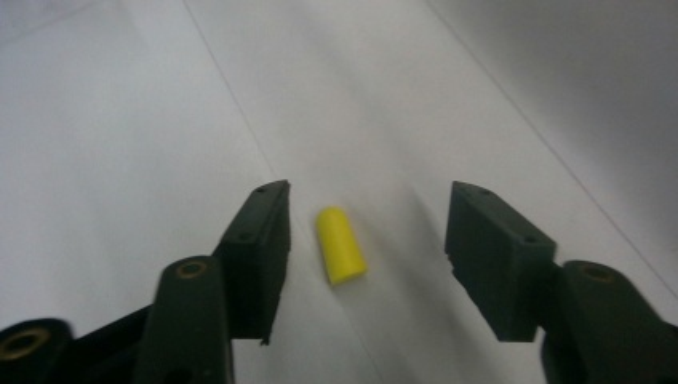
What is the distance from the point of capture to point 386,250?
12.0 cm

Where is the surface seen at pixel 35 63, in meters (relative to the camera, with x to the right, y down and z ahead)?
(-0.134, -0.057, 0.153)

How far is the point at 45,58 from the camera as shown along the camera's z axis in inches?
6.04

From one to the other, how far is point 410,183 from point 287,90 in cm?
6.2

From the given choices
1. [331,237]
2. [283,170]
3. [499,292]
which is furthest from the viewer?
[283,170]

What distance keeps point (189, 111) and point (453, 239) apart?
11.3 cm

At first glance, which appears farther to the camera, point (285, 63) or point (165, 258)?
point (285, 63)

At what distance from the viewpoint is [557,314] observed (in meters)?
0.062

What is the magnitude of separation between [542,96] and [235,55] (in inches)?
4.94

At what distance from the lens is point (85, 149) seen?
0.138 metres

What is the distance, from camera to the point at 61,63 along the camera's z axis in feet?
0.499

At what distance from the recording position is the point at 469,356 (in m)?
0.108

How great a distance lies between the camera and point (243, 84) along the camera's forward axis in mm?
143

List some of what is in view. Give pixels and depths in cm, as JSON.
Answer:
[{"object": "small yellow foam plug", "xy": [341, 244], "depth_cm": 10.9}, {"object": "white table", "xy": [120, 120], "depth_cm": 14.1}]

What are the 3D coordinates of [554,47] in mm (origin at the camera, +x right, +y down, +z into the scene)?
(87, -58, 139)

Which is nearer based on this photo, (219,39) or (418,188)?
(418,188)

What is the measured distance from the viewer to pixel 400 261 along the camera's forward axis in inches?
4.65
